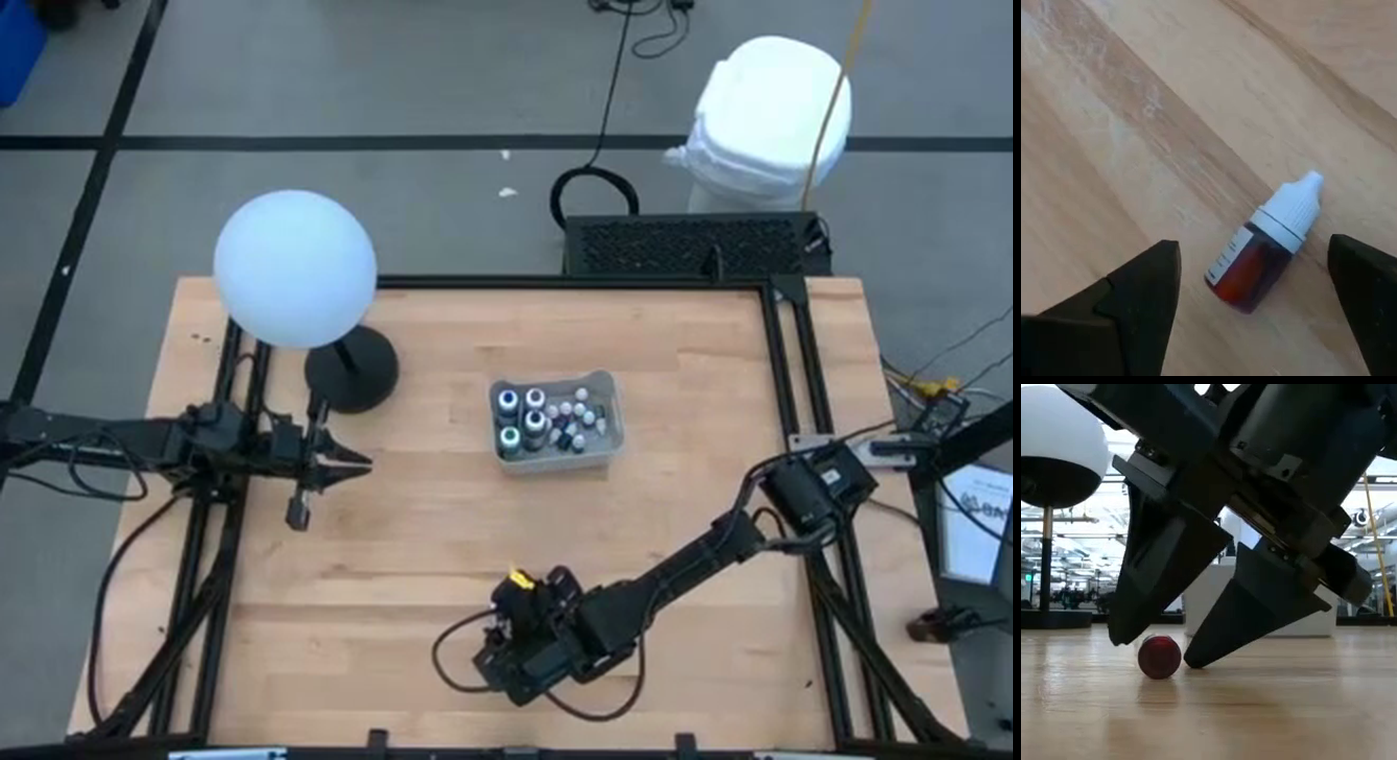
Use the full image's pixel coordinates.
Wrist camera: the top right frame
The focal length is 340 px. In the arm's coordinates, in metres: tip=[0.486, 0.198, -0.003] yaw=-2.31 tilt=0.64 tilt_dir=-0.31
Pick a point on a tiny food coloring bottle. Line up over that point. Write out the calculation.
Tiny food coloring bottle: at (1261, 251)
Going straight down, the gripper lands at: (1257, 246)
Gap right in the picture ≈ 0.004 m
Gap up in the picture ≈ -0.002 m
Picture right, in the arm's axes = (cos(yaw), sin(yaw)) = (cos(-2.31), sin(-2.31)) = (-0.674, -0.739)
Picture up, in the arm's axes = (-sin(yaw), cos(yaw)) = (0.739, -0.674)
Move = gap right · picture right + gap up · picture up = 0.004 · (-0.674, -0.739) + (-0.002) · (0.739, -0.674) = (-0.004, -0.002) m
Target = tip + move = (0.486, 0.198) + (-0.004, -0.002) = (0.482, 0.196) m
Length of the move = √((-0.004)² + (-0.002)²) = 0.004 m
Lined up before moving (within 0.02 m)? 0.004 < 0.02, so yes
